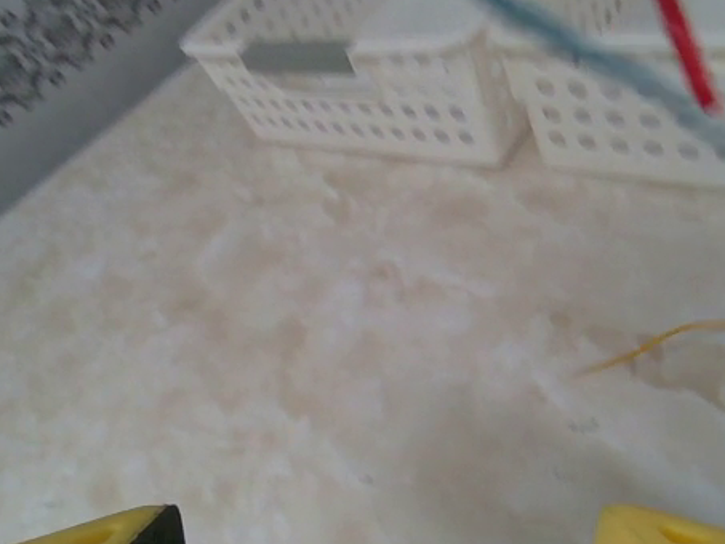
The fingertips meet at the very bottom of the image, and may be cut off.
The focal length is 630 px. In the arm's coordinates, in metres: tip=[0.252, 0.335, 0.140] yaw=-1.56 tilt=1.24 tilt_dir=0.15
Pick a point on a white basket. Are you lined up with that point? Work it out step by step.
White basket: pixel (349, 45)
Going straight down, the gripper lands: below the picture
Offset right in the picture ≈ -0.031 m
Offset up in the picture ≈ 0.257 m
Picture right, in the arm's axes = (cos(yaw), sin(yaw)) = (cos(-1.56), sin(-1.56)) = (0.011, -1.000)
Picture up, in the arm's axes = (-sin(yaw), cos(yaw)) = (1.000, 0.011)
Move = offset right × picture right + offset up × picture up = -0.031 × (0.011, -1.000) + 0.257 × (1.000, 0.011) = (0.257, 0.034) m
New position = tip + move = (0.252, 0.335) + (0.257, 0.034) = (0.509, 0.369) m
Distance to move = √(0.257² + 0.034²) = 0.259 m
Lined up (within 0.02 m)? 0.259 ≥ 0.02, so no
